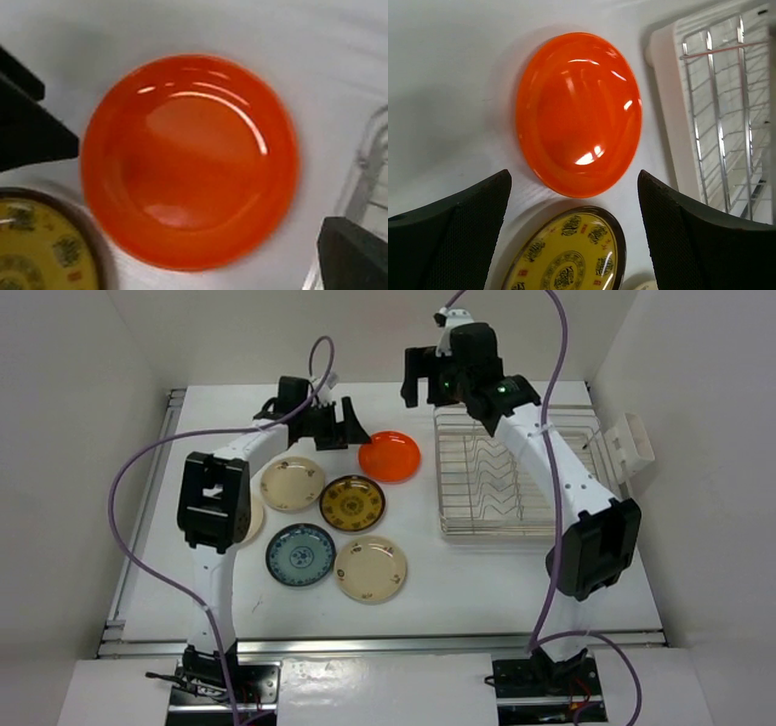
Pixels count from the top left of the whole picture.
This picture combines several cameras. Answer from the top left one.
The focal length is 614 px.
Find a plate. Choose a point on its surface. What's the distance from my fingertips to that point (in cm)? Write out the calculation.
Where the fingertips would meet: at (142, 230), depth ~ 14.9 cm
Plate: at (192, 161), depth ~ 43.4 cm
Ahead = object depth - fingertip depth = 43.4 - 14.9 = 28.5 cm
Right of the fingertips ~ 2.4 cm
Down from the fingertips ~ -1.2 cm
Straight-line distance = sqrt(ahead**2 + right**2 + down**2) = sqrt(28.5**2 + 2.4**2 + (-1.2)**2) = 28.6 cm
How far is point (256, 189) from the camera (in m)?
0.419
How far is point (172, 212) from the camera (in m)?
0.430
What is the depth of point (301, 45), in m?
0.439
